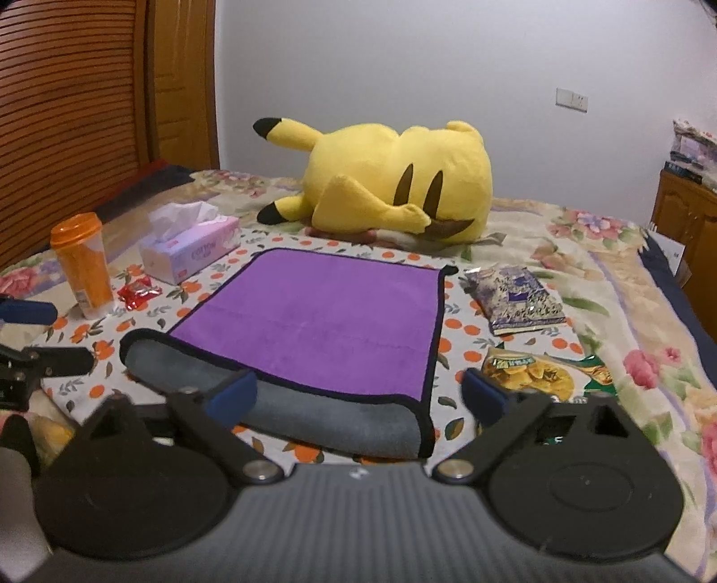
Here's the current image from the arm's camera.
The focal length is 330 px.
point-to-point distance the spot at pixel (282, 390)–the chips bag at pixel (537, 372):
22.4 centimeters.
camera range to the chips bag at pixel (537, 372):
25.7 centimeters.
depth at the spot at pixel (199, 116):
157.2 centimeters.
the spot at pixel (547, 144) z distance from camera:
130.3 centimeters.
